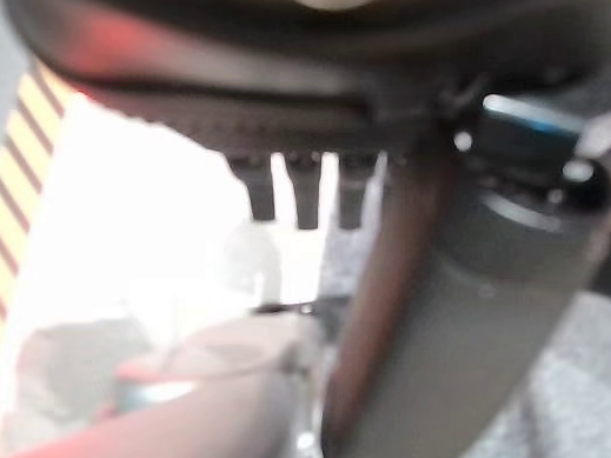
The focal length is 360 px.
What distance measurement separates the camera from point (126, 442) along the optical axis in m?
0.085

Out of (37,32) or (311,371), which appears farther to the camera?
(311,371)

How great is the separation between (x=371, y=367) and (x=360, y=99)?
0.166 feet

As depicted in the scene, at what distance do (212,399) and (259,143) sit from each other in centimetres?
8.6

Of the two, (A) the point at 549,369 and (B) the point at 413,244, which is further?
(A) the point at 549,369

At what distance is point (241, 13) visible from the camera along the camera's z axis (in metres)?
0.045

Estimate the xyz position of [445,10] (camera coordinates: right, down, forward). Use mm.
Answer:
(16, -25, 42)

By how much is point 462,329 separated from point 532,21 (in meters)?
0.045

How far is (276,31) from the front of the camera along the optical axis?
4.6 cm

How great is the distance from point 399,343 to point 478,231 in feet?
0.085

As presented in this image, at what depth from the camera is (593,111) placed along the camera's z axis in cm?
4.9

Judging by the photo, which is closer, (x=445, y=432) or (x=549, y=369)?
(x=445, y=432)

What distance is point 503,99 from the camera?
0.050 meters

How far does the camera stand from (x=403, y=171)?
0.068 meters

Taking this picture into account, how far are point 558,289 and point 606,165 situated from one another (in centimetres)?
2.3

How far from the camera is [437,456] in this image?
79 millimetres

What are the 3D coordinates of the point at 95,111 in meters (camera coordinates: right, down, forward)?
(-0.308, -0.172, 0.572)

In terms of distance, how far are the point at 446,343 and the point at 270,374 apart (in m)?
0.111

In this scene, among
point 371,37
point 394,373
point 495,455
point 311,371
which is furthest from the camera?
point 495,455

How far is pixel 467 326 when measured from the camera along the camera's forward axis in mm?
58

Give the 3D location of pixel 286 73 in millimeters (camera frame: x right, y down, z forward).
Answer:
(-2, -21, 51)

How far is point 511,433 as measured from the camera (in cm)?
46.0

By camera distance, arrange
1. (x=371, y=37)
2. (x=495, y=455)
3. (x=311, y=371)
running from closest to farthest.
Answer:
(x=371, y=37), (x=311, y=371), (x=495, y=455)
